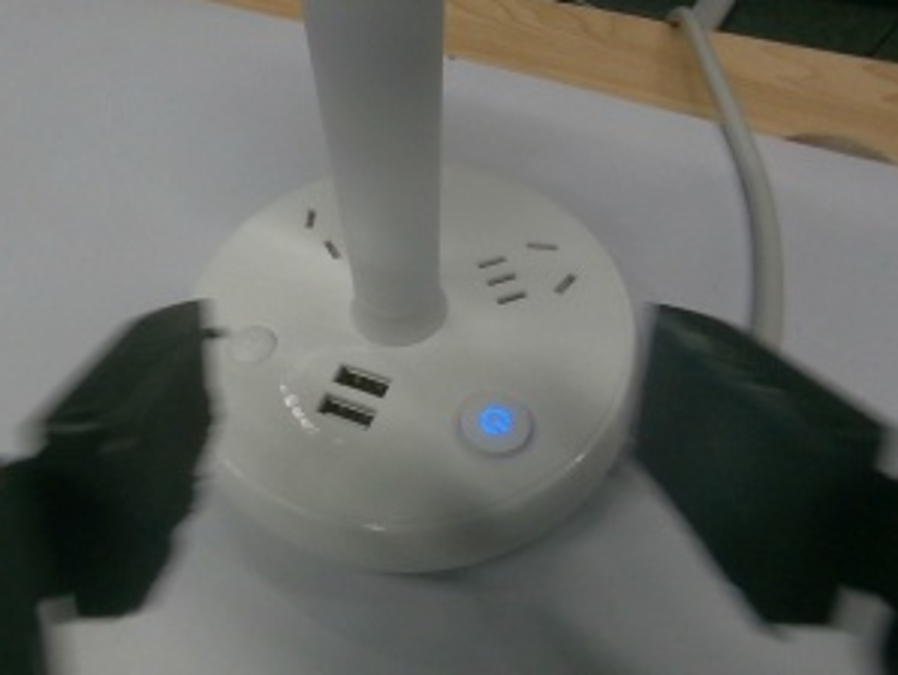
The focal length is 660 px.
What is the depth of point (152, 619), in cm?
15.5
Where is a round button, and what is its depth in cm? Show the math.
Pixel: (498, 426)
Opposite edges: (459, 424), (531, 424)
Size in pixels = 531 − 459 = 72 px
Real size ≈ 1.6 cm
Distance from the camera = focal length × real size ÷ size in pixels = 660 × 1.6 ÷ 72 = 14.7 cm
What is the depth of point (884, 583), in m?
0.06
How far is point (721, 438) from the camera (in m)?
0.07
